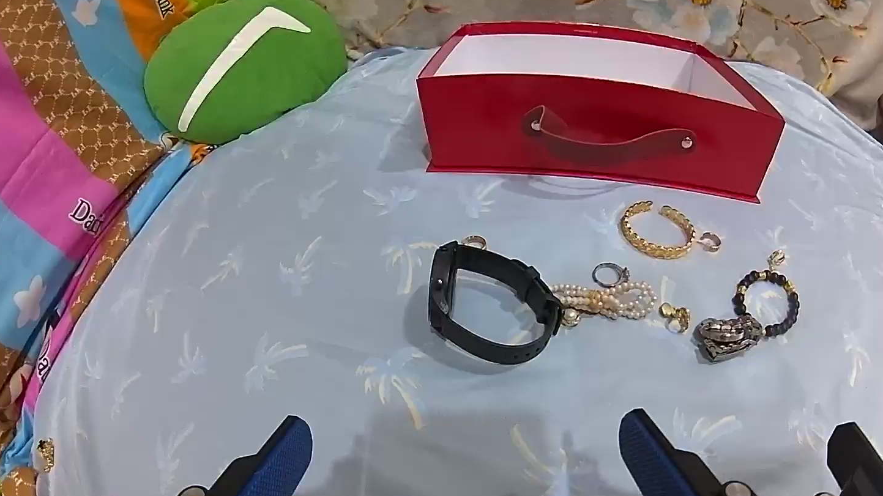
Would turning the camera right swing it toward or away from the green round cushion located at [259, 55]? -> away from
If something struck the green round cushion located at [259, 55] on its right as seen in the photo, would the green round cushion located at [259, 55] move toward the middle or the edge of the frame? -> the edge
